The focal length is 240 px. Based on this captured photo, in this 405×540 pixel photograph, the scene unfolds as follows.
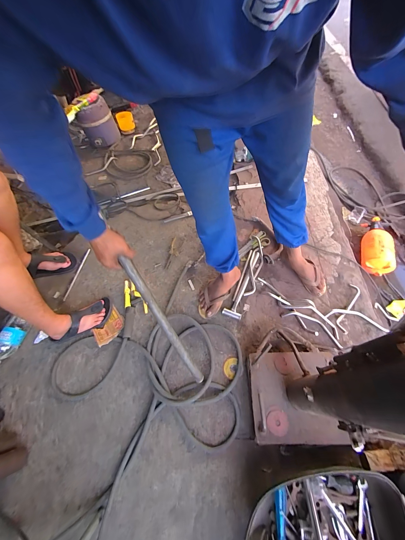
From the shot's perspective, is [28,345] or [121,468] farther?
[28,345]

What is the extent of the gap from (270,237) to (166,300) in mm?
556

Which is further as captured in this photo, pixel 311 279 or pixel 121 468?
pixel 311 279

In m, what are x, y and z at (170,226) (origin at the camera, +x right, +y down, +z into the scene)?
(-0.155, -0.224, 1.207)

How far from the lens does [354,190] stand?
4.370 feet

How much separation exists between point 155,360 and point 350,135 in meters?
1.886

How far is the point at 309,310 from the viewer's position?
35.66 inches

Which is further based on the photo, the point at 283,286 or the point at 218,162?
the point at 283,286

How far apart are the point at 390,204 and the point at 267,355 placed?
3.840 feet

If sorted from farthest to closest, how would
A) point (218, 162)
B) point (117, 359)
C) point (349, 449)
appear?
point (117, 359) → point (349, 449) → point (218, 162)

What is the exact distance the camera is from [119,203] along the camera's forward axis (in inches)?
51.81

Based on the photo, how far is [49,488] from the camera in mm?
733

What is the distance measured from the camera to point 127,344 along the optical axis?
924 mm

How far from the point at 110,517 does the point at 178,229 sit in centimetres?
99.5

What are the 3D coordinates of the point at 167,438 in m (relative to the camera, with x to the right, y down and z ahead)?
(-0.102, 0.504, 0.760)

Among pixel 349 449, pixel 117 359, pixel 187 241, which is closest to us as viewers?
pixel 349 449

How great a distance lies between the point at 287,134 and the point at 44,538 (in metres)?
1.136

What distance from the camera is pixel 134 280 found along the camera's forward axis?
595 millimetres

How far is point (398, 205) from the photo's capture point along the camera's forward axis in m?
1.251

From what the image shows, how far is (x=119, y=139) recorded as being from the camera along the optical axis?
1.572 metres

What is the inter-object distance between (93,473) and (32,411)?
28.2cm

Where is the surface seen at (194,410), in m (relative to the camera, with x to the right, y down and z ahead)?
(-0.021, 0.438, 0.785)

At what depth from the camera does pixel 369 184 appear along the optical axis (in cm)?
134.3
